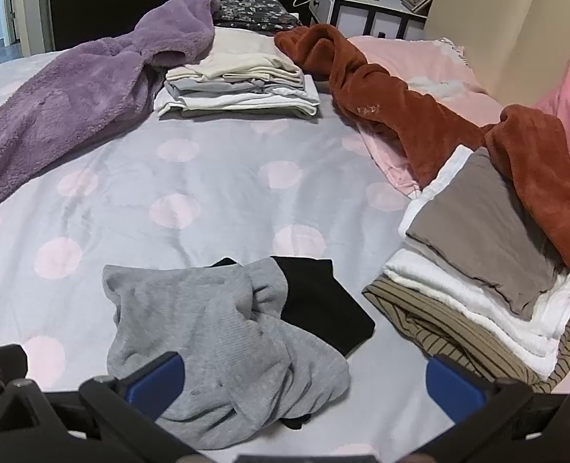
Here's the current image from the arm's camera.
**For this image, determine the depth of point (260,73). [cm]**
Roughly 67 centimeters from the viewpoint.

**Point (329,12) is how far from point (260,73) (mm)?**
~714 millimeters

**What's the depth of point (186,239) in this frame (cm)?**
Close to 49 centimeters.

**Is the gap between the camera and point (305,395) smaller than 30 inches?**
Yes.

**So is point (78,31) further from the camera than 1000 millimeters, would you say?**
Yes.

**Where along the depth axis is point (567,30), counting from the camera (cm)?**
Its depth is about 55 centimeters.

